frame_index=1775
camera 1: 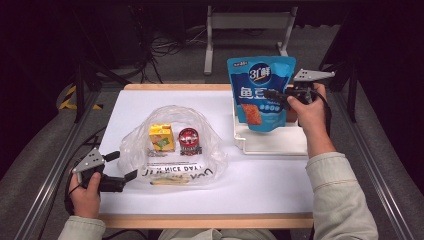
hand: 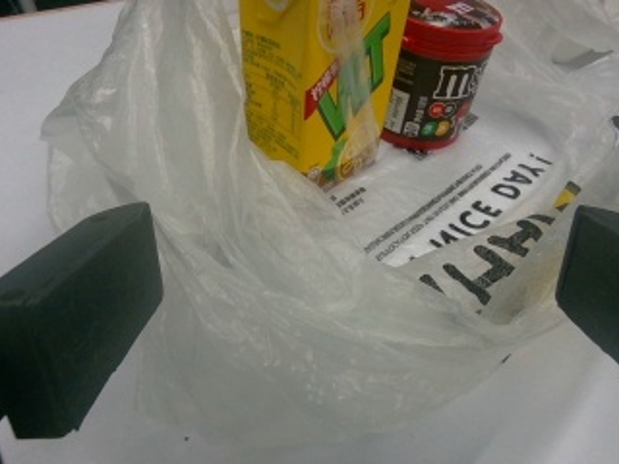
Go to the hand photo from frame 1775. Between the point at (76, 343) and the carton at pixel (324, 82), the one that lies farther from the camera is the carton at pixel (324, 82).
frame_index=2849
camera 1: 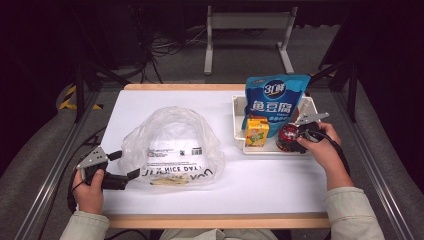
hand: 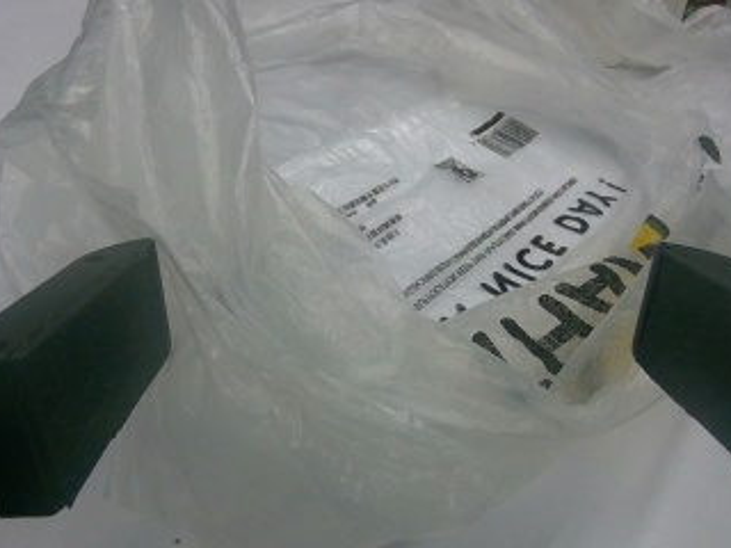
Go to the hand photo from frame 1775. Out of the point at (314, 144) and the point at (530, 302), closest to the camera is the point at (530, 302).
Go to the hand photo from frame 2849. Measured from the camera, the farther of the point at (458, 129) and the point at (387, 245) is the point at (458, 129).
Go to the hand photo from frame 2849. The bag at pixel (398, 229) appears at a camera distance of 0.218 m.
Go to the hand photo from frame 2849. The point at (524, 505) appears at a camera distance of 0.146 m.
